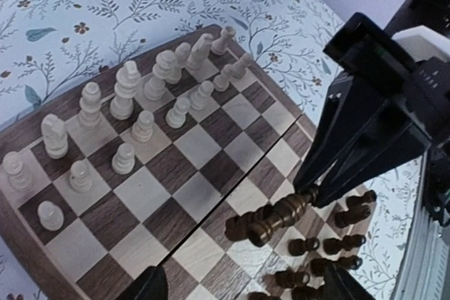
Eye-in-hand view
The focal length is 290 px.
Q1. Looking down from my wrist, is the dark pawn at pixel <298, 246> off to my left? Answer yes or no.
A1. no

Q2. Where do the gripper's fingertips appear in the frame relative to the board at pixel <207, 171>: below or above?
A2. below

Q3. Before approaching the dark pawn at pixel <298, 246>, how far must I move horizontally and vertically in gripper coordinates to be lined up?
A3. right 0.043 meters / down 0.089 meters

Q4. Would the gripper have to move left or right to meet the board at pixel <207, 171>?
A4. left

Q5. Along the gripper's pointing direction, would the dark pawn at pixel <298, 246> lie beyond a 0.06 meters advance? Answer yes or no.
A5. yes

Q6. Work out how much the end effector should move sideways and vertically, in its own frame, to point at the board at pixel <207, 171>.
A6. left 0.030 meters / down 0.033 meters

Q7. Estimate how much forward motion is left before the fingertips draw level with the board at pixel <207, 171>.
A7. 0.125 meters

